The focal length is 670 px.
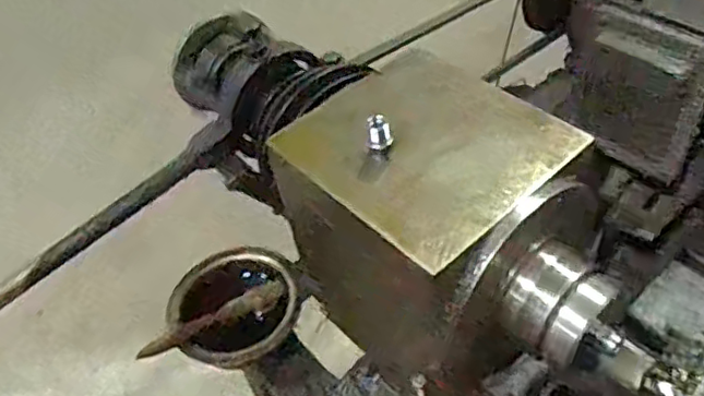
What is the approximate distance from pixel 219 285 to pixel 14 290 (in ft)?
0.663

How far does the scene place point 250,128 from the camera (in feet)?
2.063

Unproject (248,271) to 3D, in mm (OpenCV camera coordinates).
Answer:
(-108, 75, 717)

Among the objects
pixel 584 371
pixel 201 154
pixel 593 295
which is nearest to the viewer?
pixel 593 295

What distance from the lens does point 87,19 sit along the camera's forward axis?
2.187ft

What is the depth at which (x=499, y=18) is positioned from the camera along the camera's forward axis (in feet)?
2.786

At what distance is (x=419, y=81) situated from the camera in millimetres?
504

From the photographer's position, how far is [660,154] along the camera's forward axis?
23.55 inches

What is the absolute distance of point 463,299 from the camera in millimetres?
401

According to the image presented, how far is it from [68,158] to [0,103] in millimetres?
161

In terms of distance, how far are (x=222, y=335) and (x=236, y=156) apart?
0.194m

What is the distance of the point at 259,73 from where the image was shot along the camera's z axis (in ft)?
2.031

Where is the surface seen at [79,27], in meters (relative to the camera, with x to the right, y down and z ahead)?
(-0.273, -0.171, 0.668)

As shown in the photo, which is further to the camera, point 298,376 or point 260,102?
point 298,376

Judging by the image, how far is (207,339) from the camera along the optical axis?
0.696 m

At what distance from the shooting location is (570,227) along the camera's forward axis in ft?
2.238

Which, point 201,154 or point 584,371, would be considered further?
point 201,154

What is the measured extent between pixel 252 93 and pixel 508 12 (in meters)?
0.405

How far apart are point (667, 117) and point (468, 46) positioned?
0.326m

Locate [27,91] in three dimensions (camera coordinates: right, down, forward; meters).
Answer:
(-0.321, -0.107, 0.670)

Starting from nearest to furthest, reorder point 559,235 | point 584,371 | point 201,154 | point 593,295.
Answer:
point 593,295 → point 584,371 → point 201,154 → point 559,235

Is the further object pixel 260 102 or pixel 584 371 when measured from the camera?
pixel 260 102

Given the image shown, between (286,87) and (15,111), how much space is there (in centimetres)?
25.9
